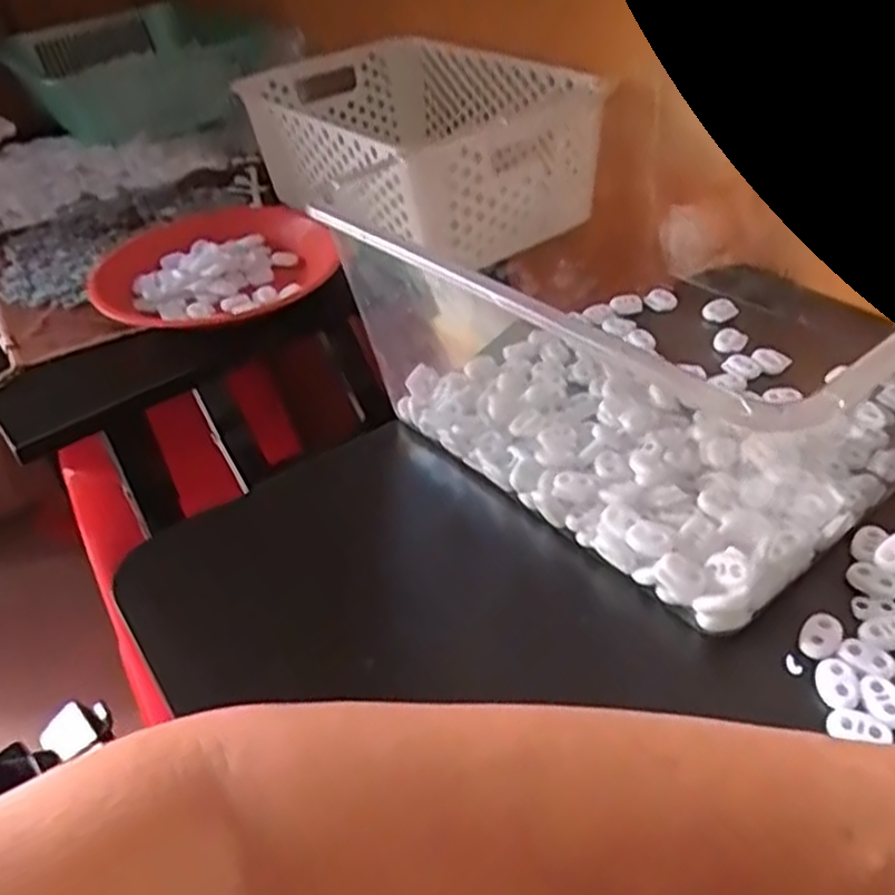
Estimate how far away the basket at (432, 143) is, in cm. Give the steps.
Endpoints: (233, 90), (595, 165)
Physical size ~ 32.9 cm
Size in the image = sqrt((595 - 233)**2 + (165 - 90)**2) = 370 px
Focal length ~ 820 px
Depth = focal length * physical size / size in the image = 820 * 32.9 / 370 = 72.9 cm
